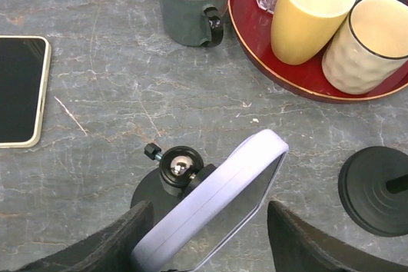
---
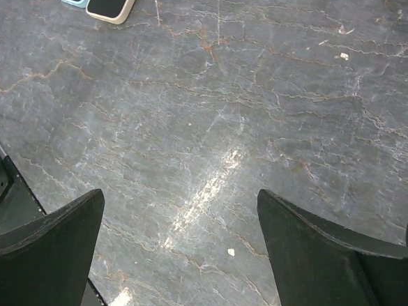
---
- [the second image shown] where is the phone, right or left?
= left
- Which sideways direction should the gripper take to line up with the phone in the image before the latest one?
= left
